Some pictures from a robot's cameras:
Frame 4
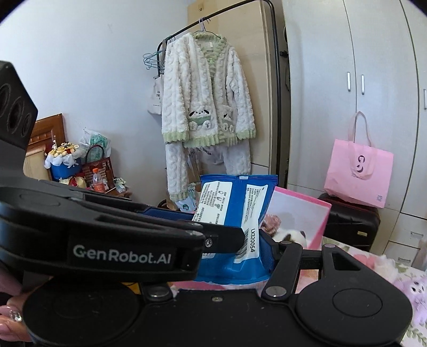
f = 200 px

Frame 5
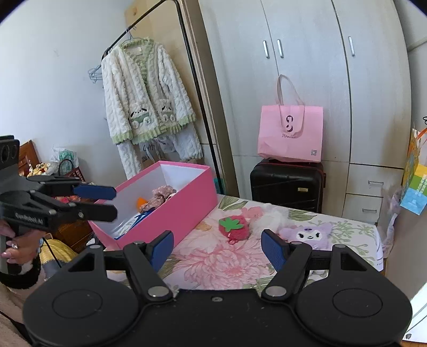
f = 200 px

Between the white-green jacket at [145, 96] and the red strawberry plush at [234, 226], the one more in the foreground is the red strawberry plush.
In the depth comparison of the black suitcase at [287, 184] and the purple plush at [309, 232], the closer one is the purple plush.
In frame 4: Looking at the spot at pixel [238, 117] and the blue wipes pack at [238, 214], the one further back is the spot at pixel [238, 117].
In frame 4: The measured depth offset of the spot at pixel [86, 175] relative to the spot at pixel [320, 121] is eighteen centimetres.
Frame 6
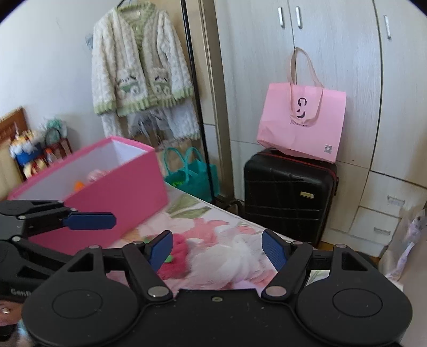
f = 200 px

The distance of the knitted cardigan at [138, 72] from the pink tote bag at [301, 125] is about eighty-one centimetres.
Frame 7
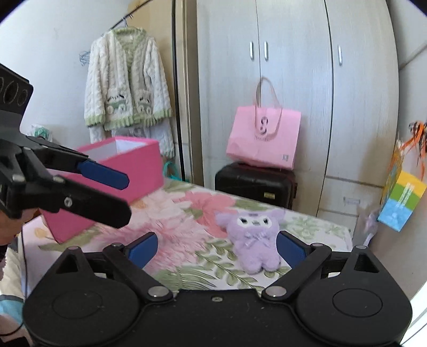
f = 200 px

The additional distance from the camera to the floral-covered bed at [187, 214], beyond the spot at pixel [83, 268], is thirty centimetres.
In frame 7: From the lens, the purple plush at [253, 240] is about twenty-four centimetres away.
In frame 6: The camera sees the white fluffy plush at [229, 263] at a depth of nineteen centimetres.
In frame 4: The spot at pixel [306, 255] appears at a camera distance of nine centimetres.
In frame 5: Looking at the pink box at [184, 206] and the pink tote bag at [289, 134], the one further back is the pink tote bag.
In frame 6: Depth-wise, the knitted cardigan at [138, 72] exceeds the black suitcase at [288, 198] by thirteen centimetres.
